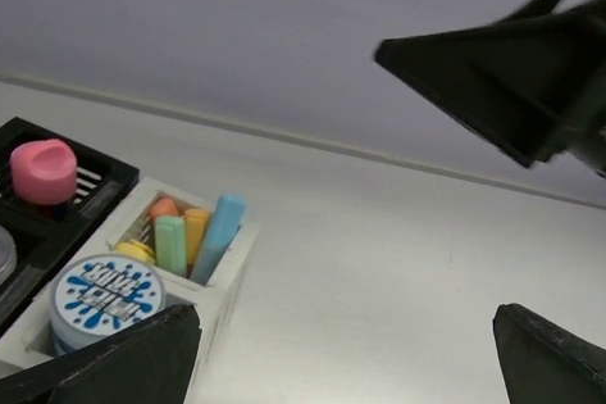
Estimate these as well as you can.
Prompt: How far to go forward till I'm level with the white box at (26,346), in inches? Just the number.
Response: 2.6

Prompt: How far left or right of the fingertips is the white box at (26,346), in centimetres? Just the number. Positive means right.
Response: -19.9

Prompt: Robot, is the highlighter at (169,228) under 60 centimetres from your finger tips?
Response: yes

